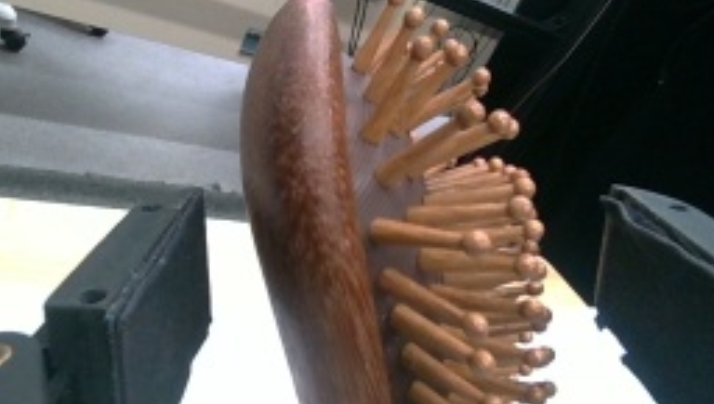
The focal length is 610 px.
The photo places the brush at [313, 277] at a depth of 7 centimetres.
The distance between the camera and the point at [68, 84] comes out to 159 centimetres.
Seen from the camera, the point at [174, 96] lies at a depth of 181 centimetres.
The point at [603, 121] has a depth from the camera of 143 centimetres.
